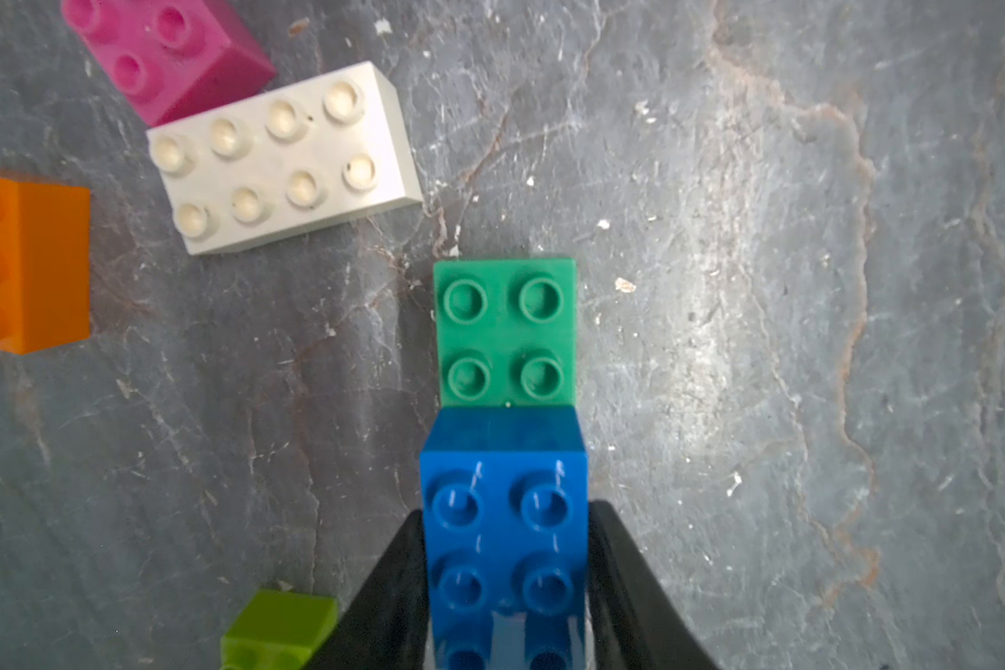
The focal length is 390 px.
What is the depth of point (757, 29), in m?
0.108
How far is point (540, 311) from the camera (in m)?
0.090
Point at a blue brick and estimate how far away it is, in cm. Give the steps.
Pixel: (505, 460)
Edge pixels: (426, 539), (586, 539)
Span in pixels = 586 - 426 = 160 px
Real span ≈ 3.2 cm
Distance = focal length * real span / span in pixels = 390 * 3.2 / 160 = 7.8 cm
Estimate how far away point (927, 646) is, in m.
0.142
